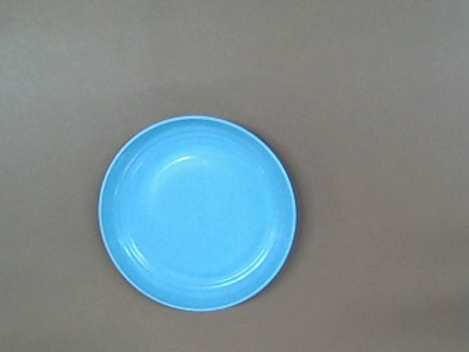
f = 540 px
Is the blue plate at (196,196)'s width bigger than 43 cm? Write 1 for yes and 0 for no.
0
